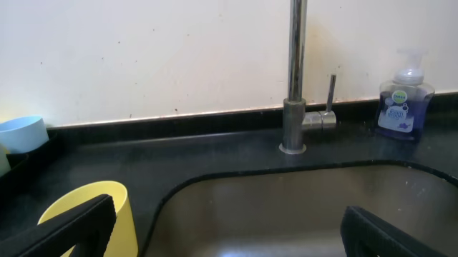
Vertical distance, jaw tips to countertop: 17 centimeters.
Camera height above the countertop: 24 centimeters.
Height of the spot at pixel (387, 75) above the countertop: 9 centimeters.
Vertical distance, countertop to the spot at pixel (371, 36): 17 centimeters.
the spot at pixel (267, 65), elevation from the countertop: 14 centimeters.
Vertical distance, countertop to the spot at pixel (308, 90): 8 centimeters.
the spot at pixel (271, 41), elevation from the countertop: 18 centimeters.
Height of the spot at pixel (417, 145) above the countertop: 0 centimeters.
